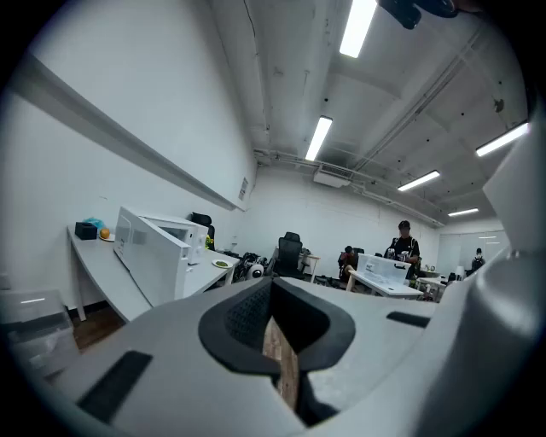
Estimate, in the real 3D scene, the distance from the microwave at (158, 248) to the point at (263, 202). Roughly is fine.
around 362 cm
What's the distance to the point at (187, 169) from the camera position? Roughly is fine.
around 126 cm
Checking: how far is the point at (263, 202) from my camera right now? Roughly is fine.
around 387 cm
